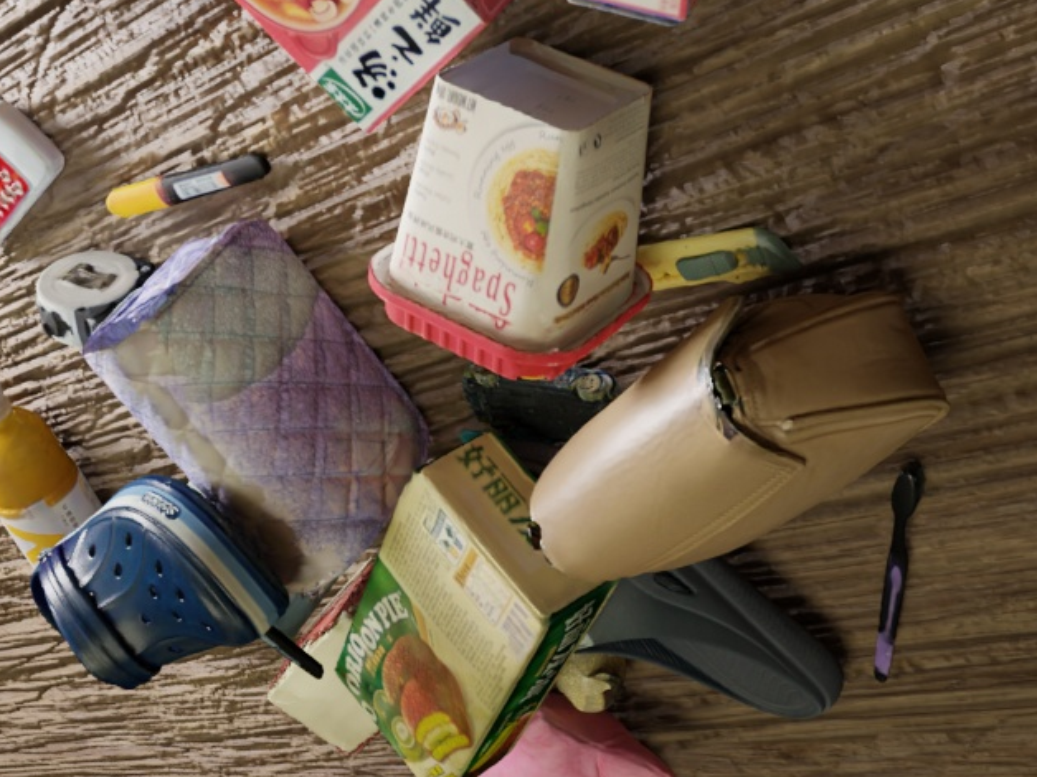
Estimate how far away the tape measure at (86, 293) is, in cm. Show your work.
Edge pixels: (125, 254), (48, 336)
Actual size across the view ≈ 7.0 cm
Apparent size = √((125 - 48)² + (336 - 254)²) = 112 px
Focal length ≈ 1520 px
Distance from the camera = focal length × actual size / apparent size = 1520 × 7.0 / 112 = 95.0 cm
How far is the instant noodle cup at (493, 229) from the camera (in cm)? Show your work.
Edge pixels: (510, 40), (510, 378)
Actual size across the view ≈ 15.8 cm
Apparent size = 378 - 40 = 338 px
Distance from the camera = focal length × actual size / apparent size = 1520 × 15.8 / 338 = 71.1 cm
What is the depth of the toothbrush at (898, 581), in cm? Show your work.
Edge pixels: (913, 459), (875, 678)
Actual size across the view ≈ 12.4 cm
Apparent size = √((913 - 875)² + (678 - 459)²) = 222 px
Distance from the camera = focal length × actual size / apparent size = 1520 × 12.4 / 222 = 84.9 cm
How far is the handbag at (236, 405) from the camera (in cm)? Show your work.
Edge pixels: (153, 272), (378, 541)
Actual size across the view ≈ 20.3 cm
Apparent size = √((378 - 153)² + (541 - 272)²) = 351 px
Distance from the camera = focal length × actual size / apparent size = 1520 × 20.3 / 351 = 87.9 cm
